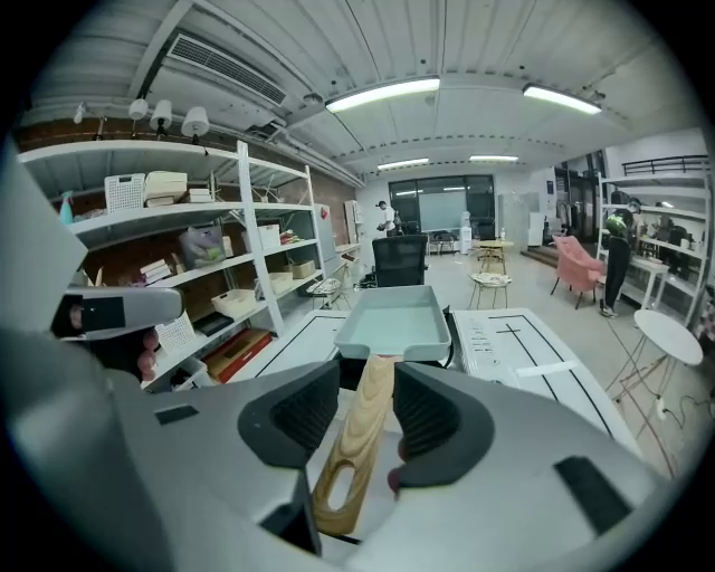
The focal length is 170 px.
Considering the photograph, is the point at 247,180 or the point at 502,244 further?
the point at 502,244

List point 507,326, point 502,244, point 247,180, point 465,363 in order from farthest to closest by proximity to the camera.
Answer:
point 502,244
point 247,180
point 507,326
point 465,363

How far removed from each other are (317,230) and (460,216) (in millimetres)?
4419

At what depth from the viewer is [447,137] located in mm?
2764

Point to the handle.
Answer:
(355, 448)

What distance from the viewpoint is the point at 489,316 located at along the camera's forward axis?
1.437ft

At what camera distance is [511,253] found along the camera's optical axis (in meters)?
4.135

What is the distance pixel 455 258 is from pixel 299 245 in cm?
413.2

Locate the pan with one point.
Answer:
(391, 325)

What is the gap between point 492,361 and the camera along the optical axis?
0.677 feet

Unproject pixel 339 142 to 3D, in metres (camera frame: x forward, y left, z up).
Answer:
(2.860, 0.491, 2.849)

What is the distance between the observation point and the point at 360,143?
9.707ft

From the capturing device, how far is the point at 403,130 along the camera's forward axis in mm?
2558

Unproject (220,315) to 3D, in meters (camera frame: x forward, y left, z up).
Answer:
(1.048, 1.087, -0.263)

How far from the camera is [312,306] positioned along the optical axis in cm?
216.8

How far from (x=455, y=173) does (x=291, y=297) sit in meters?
5.453

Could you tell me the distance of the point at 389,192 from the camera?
491.4 centimetres

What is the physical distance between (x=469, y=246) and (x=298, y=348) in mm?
5456

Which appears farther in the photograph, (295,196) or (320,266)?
(295,196)
